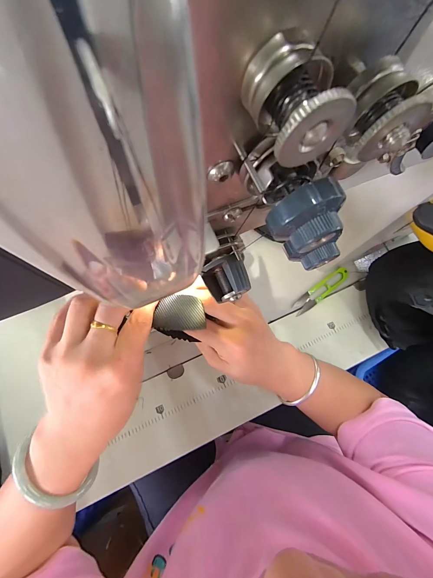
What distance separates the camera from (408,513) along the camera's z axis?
7.94 inches

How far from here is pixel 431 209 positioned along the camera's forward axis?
278mm

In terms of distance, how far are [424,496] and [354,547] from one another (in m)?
0.067

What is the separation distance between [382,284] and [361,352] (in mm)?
112

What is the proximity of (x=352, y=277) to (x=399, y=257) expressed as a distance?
7.7 centimetres

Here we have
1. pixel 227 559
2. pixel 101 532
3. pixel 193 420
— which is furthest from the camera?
pixel 101 532

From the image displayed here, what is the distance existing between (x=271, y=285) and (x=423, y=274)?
0.217 meters

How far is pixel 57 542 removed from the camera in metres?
0.248

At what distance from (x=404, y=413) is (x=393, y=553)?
150 millimetres

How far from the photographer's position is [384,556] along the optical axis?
0.628 feet

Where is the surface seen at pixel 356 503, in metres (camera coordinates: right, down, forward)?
(0.119, 0.182, 0.227)

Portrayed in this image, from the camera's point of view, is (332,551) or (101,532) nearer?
(332,551)

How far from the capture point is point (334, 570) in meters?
0.205

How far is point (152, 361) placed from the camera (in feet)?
1.339

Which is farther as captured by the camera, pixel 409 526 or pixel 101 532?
pixel 101 532

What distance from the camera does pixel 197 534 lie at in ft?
0.869

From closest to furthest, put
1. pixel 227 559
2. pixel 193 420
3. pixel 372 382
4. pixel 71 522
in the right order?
pixel 227 559 < pixel 71 522 < pixel 193 420 < pixel 372 382

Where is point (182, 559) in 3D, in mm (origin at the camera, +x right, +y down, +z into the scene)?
(-32, 248, 245)

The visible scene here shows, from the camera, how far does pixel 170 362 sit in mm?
412

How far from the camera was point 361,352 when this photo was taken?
425mm

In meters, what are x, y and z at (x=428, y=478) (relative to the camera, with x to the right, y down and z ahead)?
(0.169, 0.151, 0.213)

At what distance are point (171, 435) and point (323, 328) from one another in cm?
28.7

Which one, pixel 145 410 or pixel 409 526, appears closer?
pixel 409 526
